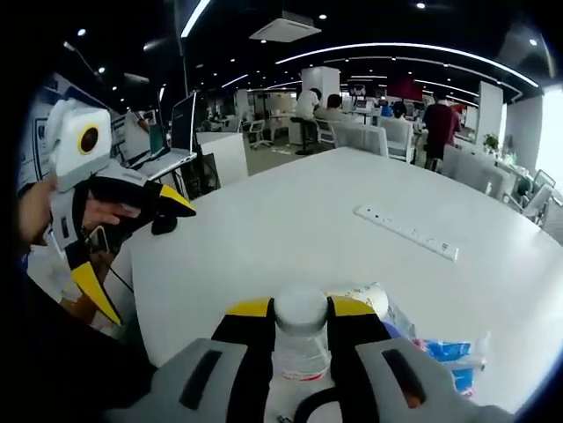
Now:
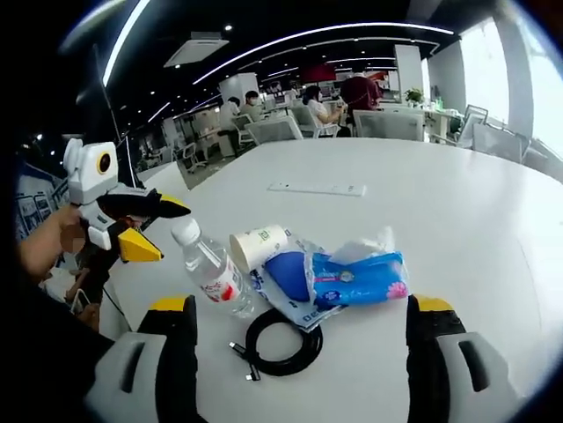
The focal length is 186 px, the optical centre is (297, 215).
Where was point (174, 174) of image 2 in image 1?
[235, 146]
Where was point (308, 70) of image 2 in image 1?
[394, 82]
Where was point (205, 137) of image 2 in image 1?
[276, 118]
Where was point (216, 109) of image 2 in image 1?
[293, 94]
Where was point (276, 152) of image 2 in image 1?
[360, 163]
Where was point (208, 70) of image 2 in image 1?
[293, 53]
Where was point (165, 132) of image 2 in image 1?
[237, 102]
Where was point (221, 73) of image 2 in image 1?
[305, 61]
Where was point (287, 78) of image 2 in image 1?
[372, 85]
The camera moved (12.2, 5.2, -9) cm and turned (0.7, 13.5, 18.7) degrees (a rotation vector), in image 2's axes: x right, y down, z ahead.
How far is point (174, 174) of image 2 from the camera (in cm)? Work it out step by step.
Same point in image 1: (235, 146)
Lens distortion: too large to triangulate
Estimated depth ≈ 177.6 cm
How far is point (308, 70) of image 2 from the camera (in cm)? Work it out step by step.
Same point in image 1: (394, 82)
Lens distortion: too large to triangulate
Estimated depth ≈ 256.2 cm
